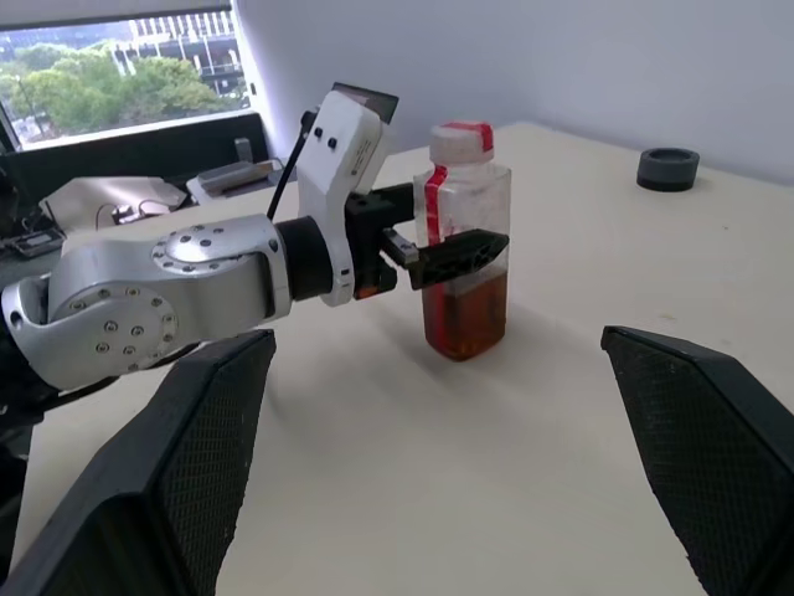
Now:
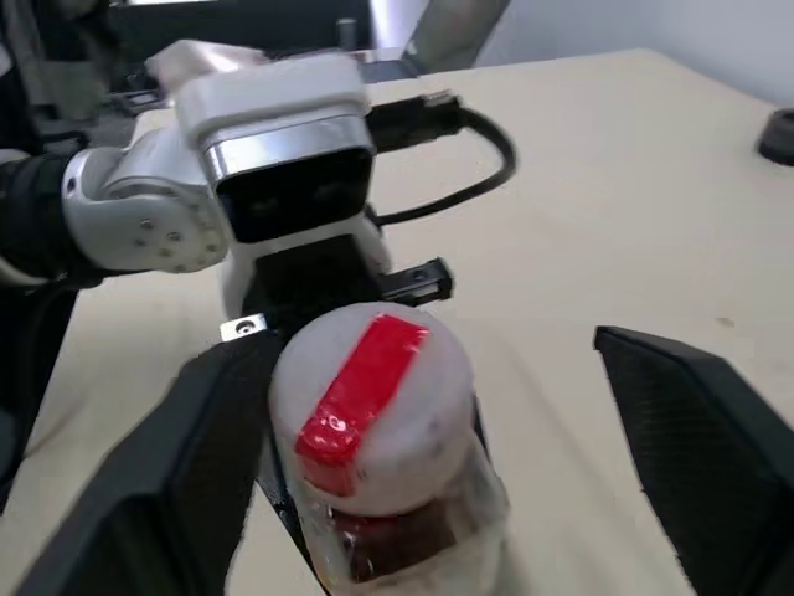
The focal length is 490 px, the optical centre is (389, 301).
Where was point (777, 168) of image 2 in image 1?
[657, 194]
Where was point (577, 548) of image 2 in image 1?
[625, 547]
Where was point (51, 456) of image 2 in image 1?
out of view
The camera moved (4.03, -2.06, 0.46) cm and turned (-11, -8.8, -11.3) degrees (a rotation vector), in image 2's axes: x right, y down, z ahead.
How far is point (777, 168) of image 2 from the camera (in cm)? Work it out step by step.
Match in image 1: (657, 194)
Lens distortion: small
Without the rotation = (657, 194) rotated by (11, 8.8, 11.3) degrees = (813, 146)
Disparity in x = 813 - 777 = 36 px
Pixels from centre = 813 - 389 = 424 px
Depth = (focal length · move right - pixels from centre · move ahead) / disparity = (490 · 4.03 - 424 · 0.46) / 36 = (1974.7 - 195.04) / 36 = 1779.66 / 36 = 49.4 cm
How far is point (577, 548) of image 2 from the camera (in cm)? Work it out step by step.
Match in image 1: (625, 547)
Lens distortion: small
Without the rotation = (625, 547) rotated by (11, 8.8, 11.3) degrees = (654, 500)
Disparity in x = 654 - 577 = 77 px
Pixels from centre = 654 - 389 = 265 px
Depth = (focal length · move right - pixels from centre · move ahead) / disparity = (490 · 4.03 - 265 · 0.46) / 77 = (1974.7 - 121.9) / 77 = 1852.8 / 77 = 24.1 cm
